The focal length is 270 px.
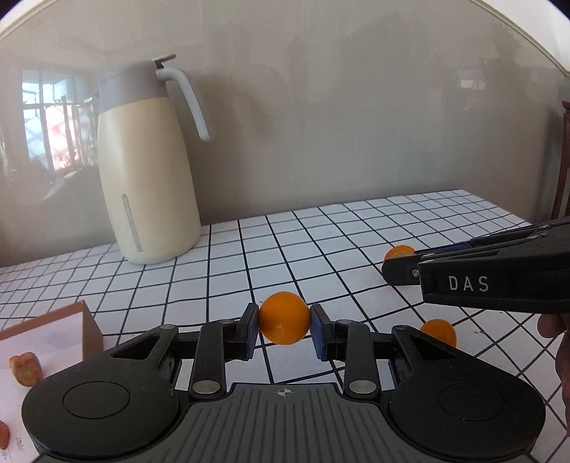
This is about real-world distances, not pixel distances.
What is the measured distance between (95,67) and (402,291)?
1.908 ft

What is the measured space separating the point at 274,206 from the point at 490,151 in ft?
2.032

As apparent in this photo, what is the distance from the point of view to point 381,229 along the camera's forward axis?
1.236 ft

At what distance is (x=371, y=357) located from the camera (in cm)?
7.4

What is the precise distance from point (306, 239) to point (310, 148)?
0.187 m

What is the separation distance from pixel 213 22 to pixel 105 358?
48.8cm

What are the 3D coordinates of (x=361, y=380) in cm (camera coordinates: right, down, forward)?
(2.1, 3.6, 6.3)

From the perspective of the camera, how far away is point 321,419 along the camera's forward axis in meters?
0.050

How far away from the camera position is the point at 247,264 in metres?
0.323

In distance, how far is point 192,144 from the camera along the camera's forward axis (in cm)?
40.7

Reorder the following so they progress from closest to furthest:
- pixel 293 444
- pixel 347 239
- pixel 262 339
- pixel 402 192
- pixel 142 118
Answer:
pixel 293 444 → pixel 262 339 → pixel 142 118 → pixel 347 239 → pixel 402 192

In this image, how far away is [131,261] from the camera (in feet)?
1.101

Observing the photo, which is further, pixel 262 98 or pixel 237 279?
pixel 262 98

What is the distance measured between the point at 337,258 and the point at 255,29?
39.8 centimetres

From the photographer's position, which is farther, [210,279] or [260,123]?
[260,123]

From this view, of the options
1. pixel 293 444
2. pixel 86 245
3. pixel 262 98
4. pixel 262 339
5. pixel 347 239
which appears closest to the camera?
pixel 293 444

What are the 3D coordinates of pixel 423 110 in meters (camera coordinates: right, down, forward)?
(0.295, -0.289, 0.460)

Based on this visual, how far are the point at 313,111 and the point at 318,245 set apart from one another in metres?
0.247

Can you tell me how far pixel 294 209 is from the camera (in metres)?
0.497

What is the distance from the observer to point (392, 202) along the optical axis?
1.547 ft

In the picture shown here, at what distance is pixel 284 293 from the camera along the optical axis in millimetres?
147

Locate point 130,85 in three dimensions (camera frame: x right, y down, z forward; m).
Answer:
(-0.187, -0.194, 0.240)

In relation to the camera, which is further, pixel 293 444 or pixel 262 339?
pixel 262 339
